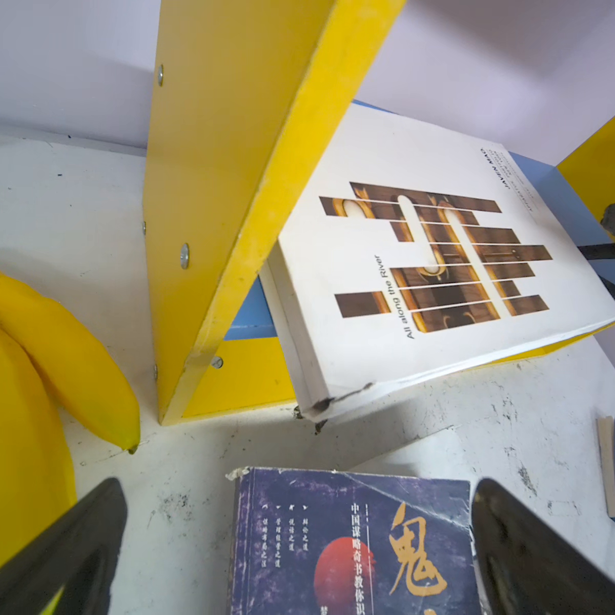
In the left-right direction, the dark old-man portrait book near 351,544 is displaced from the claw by 0.028 meters to the right.
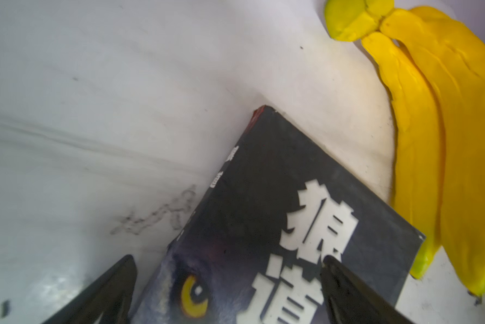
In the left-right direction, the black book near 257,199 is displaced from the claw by 0.014 meters to the right.
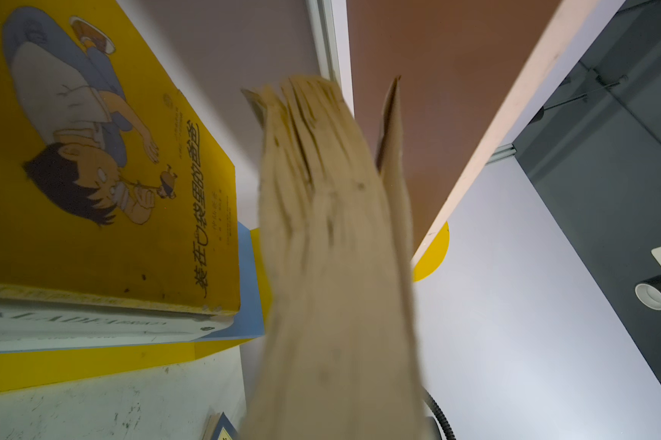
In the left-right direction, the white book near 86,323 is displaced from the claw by 0.143 meters to the left.
